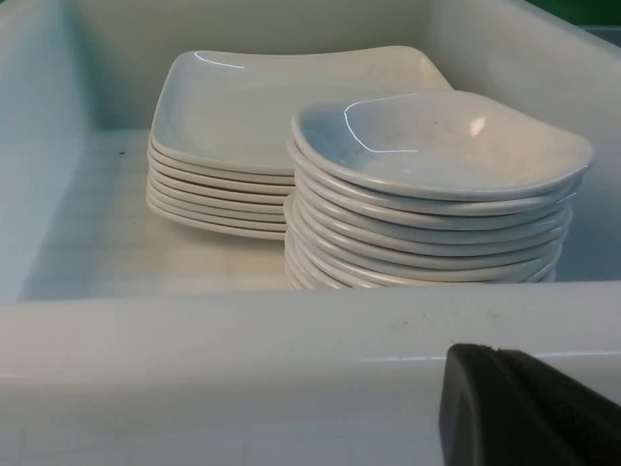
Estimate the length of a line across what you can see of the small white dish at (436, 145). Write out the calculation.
True size ≈ 12.1 cm
Opposite edges: (298, 146), (592, 146)
Size in the image = 592 - 298 = 294 px
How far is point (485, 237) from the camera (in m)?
0.235
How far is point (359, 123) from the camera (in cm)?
30.9
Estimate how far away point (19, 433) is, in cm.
14.4
